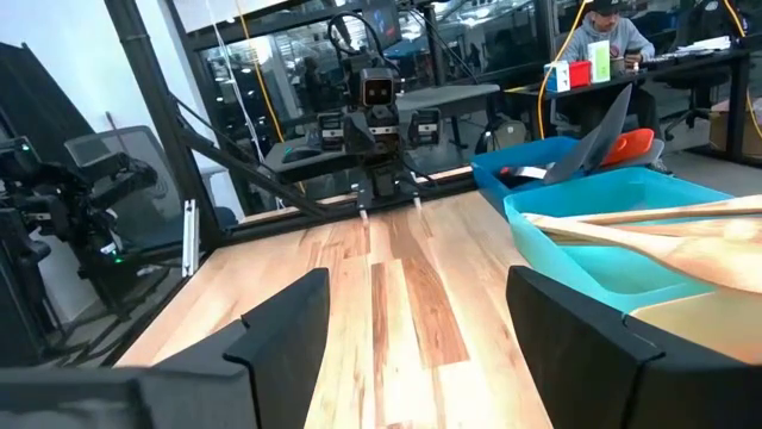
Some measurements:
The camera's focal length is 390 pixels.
Prompt: I'm aiming for the wooden spoon @ 731,228: left or right from here?
Options: right | left
Response: right

Prompt: How far is the wooden spatula @ 720,261 from the end of the gripper fingers?
Options: 26.8cm | 41.0cm
Response: 26.8cm

Prompt: Teleop check — nudging the hand 14cm forward, would it still be short of the wooden spoon @ 731,228?
Options: Yes | No
Response: Yes

